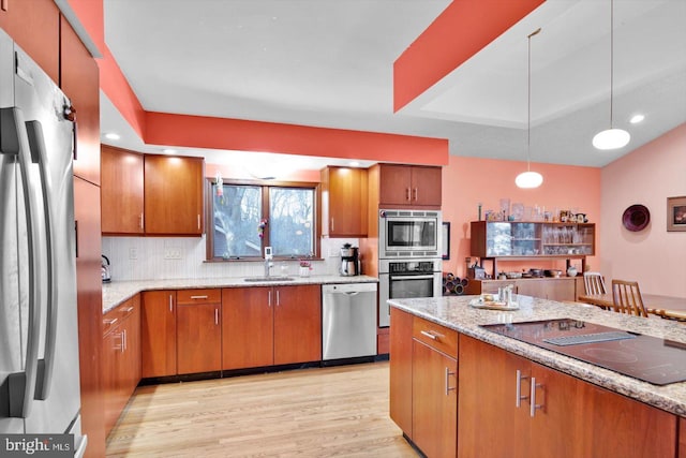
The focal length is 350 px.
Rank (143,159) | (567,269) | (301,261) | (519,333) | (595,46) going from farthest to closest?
(567,269)
(301,261)
(143,159)
(595,46)
(519,333)

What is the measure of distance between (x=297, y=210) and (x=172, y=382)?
2.30 meters

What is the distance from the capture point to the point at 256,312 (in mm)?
3586

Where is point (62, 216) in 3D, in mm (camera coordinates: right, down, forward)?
(-955, -44, 1202)

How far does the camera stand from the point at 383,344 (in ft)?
13.3

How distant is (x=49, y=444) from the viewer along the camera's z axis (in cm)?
104

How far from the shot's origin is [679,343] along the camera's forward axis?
148 cm

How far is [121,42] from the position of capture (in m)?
2.23

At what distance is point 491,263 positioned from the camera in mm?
5438

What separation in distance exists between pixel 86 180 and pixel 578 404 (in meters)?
2.15

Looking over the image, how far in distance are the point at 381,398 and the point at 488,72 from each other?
117 inches

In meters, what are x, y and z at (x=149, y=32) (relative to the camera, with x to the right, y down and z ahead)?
(-1.17, -1.19, 2.14)

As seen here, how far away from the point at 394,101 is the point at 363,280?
201 centimetres

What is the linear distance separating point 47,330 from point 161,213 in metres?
2.86

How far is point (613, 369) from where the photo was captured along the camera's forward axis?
3.81 ft

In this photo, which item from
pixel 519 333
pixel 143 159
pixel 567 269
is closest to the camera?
pixel 519 333

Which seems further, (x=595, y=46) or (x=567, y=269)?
(x=567, y=269)

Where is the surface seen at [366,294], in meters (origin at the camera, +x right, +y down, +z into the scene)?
(0.26, 0.73, 3.94)

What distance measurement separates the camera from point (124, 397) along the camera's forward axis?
2756 mm

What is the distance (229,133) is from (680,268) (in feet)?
21.3

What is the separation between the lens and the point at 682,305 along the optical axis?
3.75m

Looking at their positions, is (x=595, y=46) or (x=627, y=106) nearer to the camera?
(x=595, y=46)

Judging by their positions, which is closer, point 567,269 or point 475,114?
point 475,114
